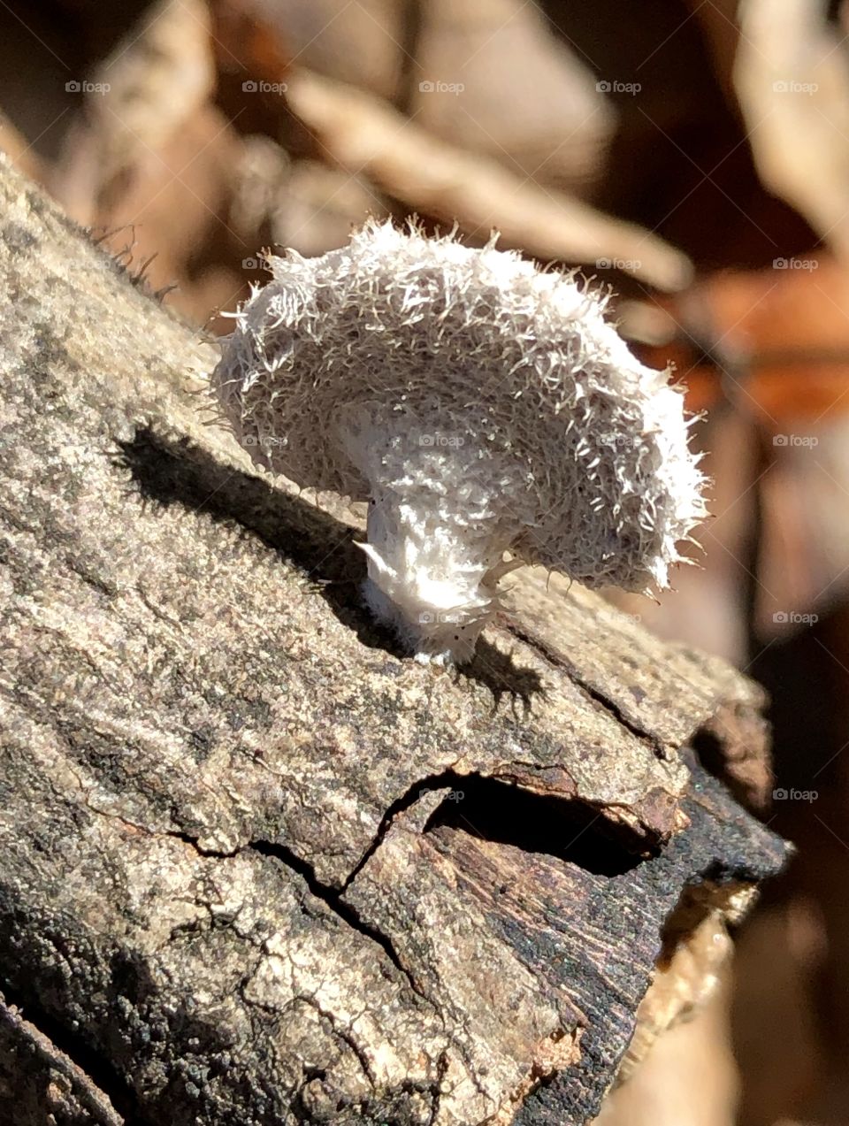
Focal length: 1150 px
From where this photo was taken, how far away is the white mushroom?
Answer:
4.4 cm.
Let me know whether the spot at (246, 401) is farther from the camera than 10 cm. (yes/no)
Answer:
No.
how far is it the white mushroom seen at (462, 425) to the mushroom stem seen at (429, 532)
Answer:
0.5 cm.
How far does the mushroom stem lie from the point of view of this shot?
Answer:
4.6 cm.
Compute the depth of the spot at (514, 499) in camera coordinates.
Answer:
4.5 cm.
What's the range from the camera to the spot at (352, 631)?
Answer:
4.8 cm.
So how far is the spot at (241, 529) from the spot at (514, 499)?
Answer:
1.2 cm.
